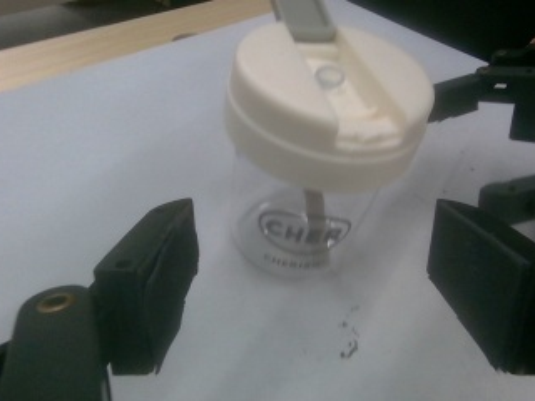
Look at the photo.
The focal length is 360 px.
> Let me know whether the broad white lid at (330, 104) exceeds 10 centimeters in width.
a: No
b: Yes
a
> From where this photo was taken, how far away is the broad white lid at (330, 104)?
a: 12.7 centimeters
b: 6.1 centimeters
a
